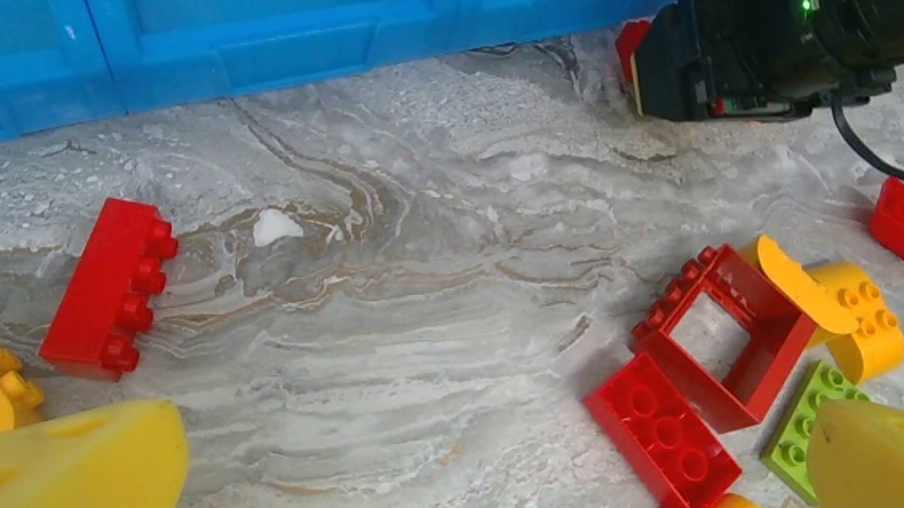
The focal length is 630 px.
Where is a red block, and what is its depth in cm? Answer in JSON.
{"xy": [103, 310], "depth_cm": 22.5}
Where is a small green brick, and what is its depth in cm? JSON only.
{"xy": [784, 455], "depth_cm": 28.5}
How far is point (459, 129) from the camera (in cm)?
33.9
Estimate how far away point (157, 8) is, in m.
0.33
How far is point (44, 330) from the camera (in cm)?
24.5
